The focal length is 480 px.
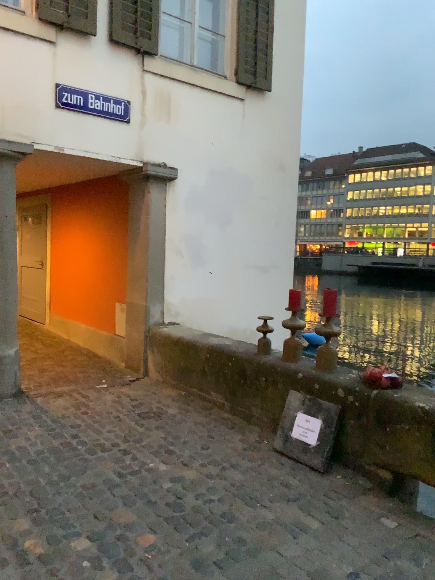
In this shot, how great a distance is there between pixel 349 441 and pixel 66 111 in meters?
3.67

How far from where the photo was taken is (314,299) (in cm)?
364

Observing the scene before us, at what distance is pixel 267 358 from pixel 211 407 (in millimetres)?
816

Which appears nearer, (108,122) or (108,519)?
(108,519)

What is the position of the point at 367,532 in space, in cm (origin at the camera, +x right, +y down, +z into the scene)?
(79, 131, 254)

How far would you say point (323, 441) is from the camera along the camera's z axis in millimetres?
3305

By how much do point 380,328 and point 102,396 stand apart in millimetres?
2548

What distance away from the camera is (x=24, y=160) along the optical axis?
4.19m

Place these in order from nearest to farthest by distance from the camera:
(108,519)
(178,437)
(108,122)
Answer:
1. (108,519)
2. (178,437)
3. (108,122)

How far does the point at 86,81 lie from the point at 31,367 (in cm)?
277

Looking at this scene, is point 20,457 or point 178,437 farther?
point 178,437

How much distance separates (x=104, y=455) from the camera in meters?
3.22

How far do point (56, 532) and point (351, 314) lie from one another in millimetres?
2324

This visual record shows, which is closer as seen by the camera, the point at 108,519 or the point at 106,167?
the point at 108,519

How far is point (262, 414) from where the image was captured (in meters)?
3.89

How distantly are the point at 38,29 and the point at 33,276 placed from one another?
2.18 m

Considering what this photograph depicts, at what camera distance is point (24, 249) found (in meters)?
4.41

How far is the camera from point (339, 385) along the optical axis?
10.9ft

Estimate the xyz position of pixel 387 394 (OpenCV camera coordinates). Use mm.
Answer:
(1093, 708, 3082)

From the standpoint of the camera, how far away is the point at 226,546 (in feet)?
7.61

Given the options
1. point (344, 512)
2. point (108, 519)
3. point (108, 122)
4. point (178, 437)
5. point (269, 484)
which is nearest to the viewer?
point (108, 519)

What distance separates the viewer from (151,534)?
237 cm

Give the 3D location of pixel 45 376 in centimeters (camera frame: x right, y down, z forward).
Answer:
(-167, 90, 471)
